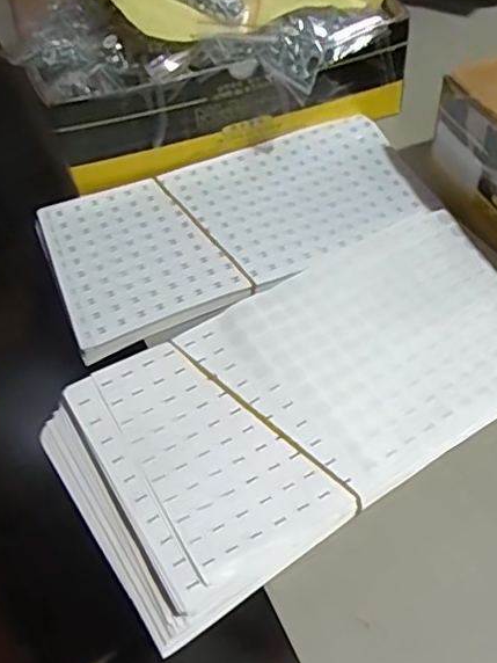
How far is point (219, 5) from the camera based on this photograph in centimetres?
42.2

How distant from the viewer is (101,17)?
44.6 cm

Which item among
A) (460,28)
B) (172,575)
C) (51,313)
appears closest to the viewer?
(172,575)

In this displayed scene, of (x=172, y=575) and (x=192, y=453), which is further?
(x=192, y=453)

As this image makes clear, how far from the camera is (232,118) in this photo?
450mm

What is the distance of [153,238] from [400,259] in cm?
15.3

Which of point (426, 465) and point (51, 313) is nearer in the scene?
point (426, 465)

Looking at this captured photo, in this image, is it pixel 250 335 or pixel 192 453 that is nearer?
pixel 192 453

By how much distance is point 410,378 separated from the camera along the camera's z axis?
12.89 inches

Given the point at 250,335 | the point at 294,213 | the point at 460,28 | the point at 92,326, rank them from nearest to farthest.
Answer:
the point at 250,335
the point at 92,326
the point at 294,213
the point at 460,28

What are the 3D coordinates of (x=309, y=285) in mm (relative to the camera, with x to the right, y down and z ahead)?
(35, -25, 368)

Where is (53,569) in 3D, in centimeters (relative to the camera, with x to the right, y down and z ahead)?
(-17.2, 21.2, 59.0)

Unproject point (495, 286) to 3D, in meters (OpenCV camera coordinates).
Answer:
(0.137, -0.025, 0.362)

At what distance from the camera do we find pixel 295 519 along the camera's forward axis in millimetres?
286

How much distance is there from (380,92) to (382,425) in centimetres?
28.0

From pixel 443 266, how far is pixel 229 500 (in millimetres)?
184

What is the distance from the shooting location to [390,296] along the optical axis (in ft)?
1.188

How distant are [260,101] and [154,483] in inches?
10.65

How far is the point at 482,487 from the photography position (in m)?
0.303

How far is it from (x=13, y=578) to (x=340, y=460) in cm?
41.7

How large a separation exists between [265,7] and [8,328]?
0.629 metres

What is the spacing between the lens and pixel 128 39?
427 mm

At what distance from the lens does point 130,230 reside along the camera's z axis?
42.5 centimetres
